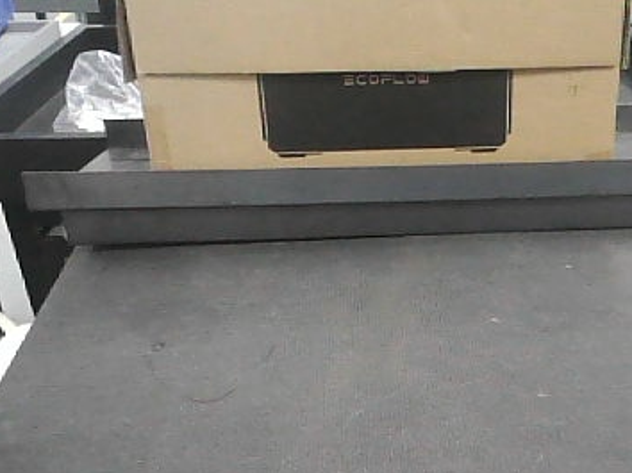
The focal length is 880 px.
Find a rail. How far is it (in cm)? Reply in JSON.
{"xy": [491, 200], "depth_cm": 89.2}
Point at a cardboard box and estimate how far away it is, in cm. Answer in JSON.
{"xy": [375, 43], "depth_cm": 82.3}
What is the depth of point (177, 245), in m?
0.90
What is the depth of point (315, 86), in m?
0.84
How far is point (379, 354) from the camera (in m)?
0.73
